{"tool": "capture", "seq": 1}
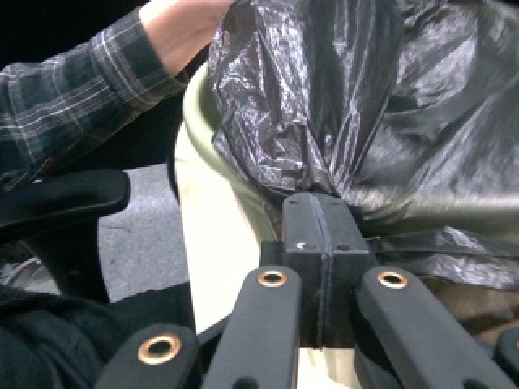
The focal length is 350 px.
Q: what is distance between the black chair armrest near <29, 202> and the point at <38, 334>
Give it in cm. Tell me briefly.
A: About 17.6 cm apart.
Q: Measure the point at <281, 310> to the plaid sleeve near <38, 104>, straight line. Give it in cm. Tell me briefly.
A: They're about 35.4 cm apart.
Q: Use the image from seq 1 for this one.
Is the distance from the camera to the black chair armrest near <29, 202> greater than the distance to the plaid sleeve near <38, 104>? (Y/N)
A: Y
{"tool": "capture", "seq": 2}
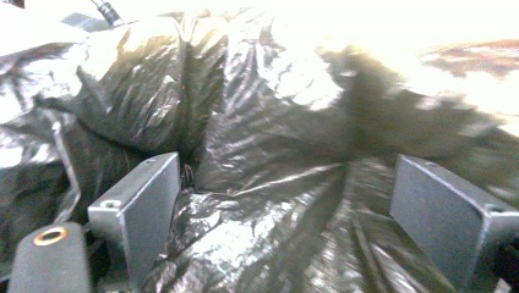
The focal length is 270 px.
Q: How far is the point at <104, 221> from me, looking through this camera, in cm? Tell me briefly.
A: 6.2 cm.
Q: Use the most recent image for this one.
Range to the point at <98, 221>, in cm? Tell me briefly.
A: About 6.2 cm.
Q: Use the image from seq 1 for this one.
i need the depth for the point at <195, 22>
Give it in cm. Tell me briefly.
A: Maybe 31.3 cm.
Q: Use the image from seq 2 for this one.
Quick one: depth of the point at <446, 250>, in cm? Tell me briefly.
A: Around 7.4 cm.
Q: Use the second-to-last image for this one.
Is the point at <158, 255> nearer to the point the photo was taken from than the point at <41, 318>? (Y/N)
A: N
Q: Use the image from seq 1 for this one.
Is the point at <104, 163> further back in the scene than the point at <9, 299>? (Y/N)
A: Y
